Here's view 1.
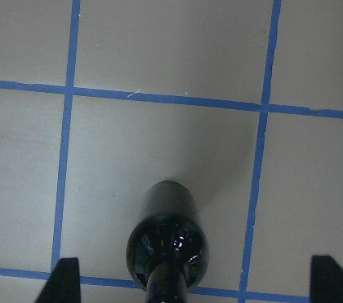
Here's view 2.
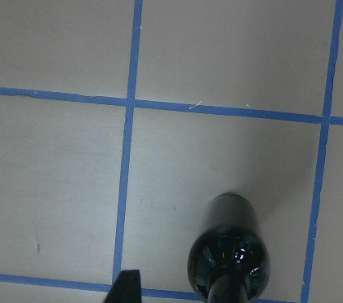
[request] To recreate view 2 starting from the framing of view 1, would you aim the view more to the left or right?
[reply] left
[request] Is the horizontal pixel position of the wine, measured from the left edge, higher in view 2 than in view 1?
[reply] yes
